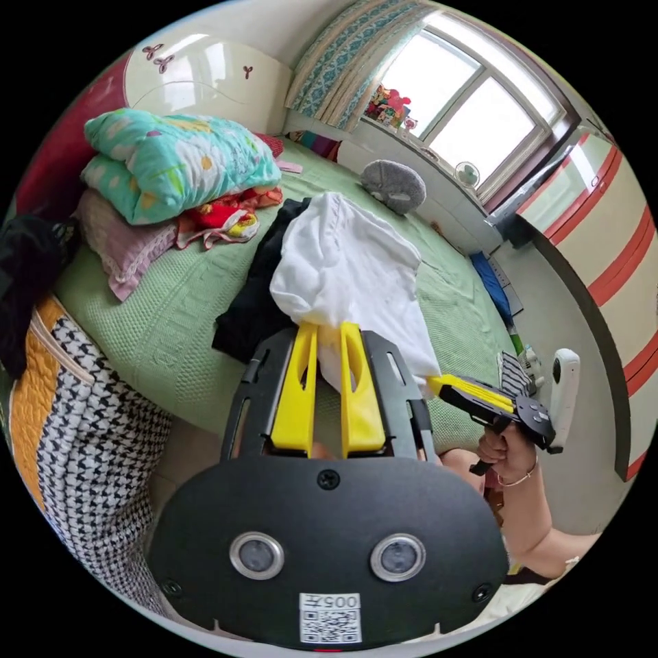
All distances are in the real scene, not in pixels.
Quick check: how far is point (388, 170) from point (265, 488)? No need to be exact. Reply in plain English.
I'd say 68 inches.
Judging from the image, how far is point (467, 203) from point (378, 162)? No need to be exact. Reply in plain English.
Roughly 48 inches.
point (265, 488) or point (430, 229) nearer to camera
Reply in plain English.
Point (265, 488) is the nearer one.
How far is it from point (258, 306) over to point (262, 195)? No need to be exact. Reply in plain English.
Approximately 23 inches.
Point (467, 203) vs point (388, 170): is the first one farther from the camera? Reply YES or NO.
YES
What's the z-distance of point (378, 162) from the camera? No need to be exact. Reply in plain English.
I'd say 44 inches.
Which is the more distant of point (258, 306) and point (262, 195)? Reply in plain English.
Point (262, 195) is more distant.
